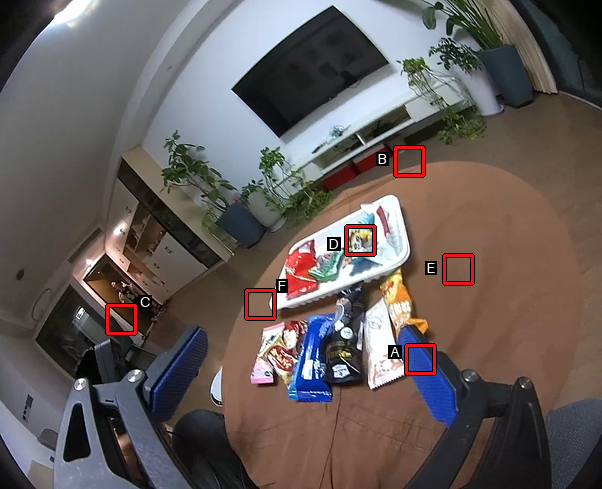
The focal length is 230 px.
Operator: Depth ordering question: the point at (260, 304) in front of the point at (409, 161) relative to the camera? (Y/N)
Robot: Y
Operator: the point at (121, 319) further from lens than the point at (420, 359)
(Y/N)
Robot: Y
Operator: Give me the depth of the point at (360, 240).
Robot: ~350 millimeters
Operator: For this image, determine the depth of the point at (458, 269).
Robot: ~234 millimeters
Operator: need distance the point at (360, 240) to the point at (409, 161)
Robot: ~1529 millimeters
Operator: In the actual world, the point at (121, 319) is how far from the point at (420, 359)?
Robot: ~5268 millimeters
